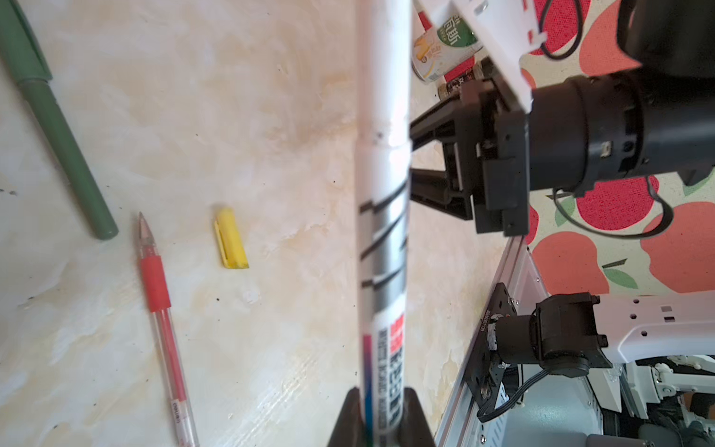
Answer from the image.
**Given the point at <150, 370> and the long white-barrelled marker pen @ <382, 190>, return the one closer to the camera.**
The long white-barrelled marker pen @ <382, 190>.

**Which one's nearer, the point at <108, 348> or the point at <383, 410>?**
The point at <383, 410>.

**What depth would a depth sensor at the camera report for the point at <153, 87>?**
About 223 mm.

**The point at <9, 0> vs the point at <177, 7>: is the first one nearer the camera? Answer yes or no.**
Yes.

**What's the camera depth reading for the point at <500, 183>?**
About 154 mm.

